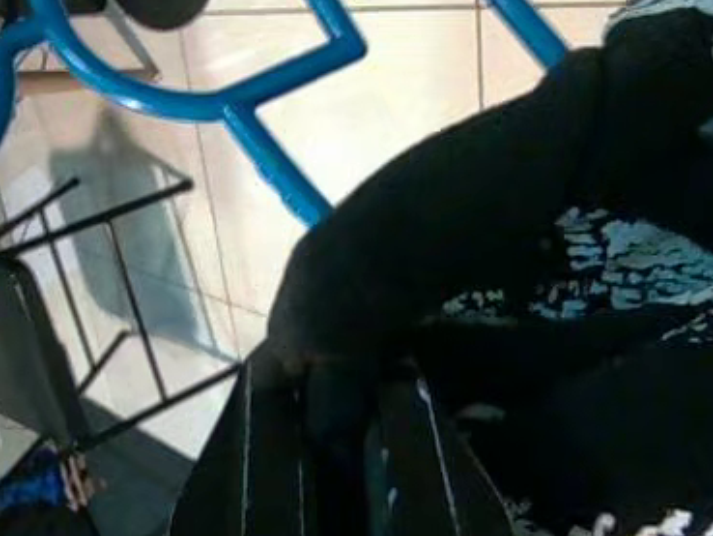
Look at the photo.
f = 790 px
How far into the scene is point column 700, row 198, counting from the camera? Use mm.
128mm.
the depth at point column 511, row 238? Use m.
0.102m.
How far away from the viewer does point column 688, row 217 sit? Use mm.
123mm.
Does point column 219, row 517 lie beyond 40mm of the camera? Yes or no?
Yes.
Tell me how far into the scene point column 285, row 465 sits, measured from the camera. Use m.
0.079m.
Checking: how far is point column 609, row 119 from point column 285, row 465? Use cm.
6.9cm.
